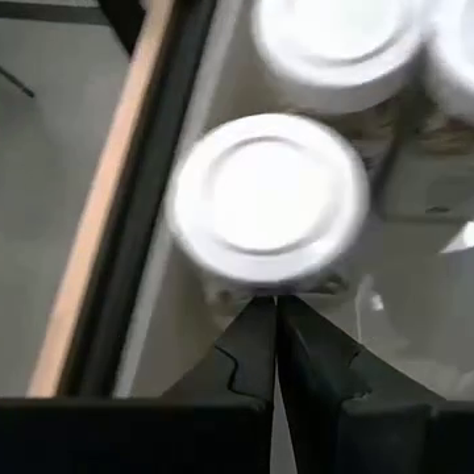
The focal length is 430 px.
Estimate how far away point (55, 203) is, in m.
1.218
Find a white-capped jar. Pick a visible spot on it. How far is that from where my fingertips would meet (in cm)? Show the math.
Where the fingertips would meet: pixel (278, 315), depth ≈ 11.0 cm
White-capped jar: pixel (266, 206), depth ≈ 9.6 cm
Ahead = object depth - fingertip depth = 9.6 - 11.0 = -1.4 cm
Right of the fingertips ≈ -0.4 cm
Down from the fingertips ≈ -2.7 cm
Total distance = √(ahead² + right² + down²) = √((-1.4)² + (-0.4)² + (-2.7)²) = 3.1 cm
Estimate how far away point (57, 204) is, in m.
1.216
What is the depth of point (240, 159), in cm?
10.1
